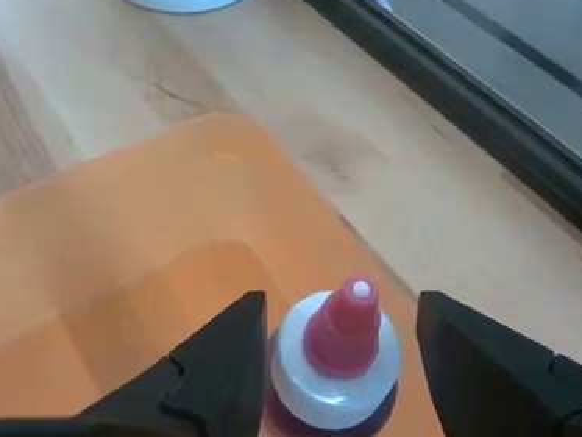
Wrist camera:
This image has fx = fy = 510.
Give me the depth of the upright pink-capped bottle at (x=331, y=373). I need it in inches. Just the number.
4.0
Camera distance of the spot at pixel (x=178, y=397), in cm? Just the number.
6.2
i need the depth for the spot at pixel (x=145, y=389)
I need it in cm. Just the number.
6.5
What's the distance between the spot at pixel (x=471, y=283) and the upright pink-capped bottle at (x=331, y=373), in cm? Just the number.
14.8
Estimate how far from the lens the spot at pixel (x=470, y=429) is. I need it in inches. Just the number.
3.2
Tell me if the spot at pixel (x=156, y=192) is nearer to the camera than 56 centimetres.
Yes.
